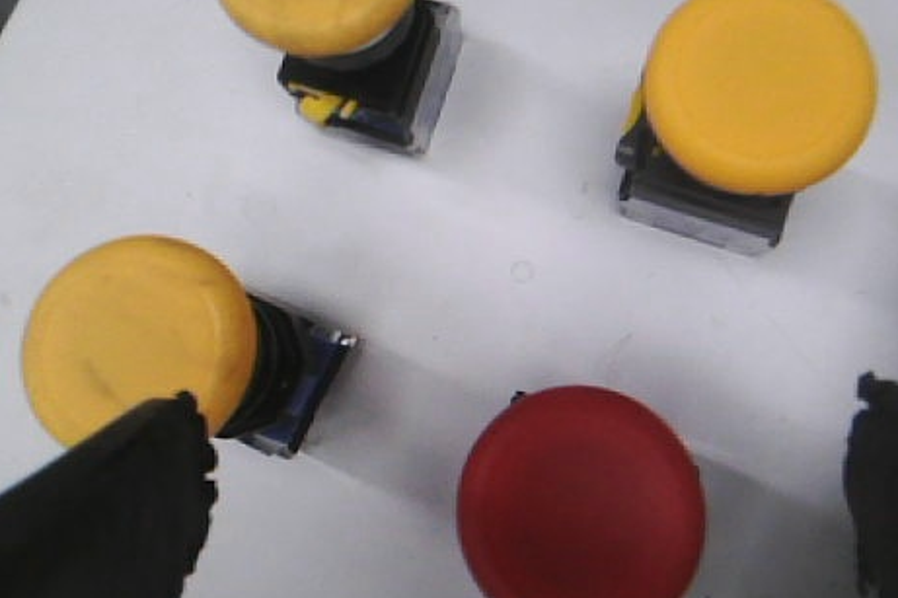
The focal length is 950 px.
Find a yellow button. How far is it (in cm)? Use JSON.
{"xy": [756, 74], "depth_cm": 15.9}
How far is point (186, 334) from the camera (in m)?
0.15
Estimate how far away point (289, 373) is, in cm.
19.3
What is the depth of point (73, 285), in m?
0.16
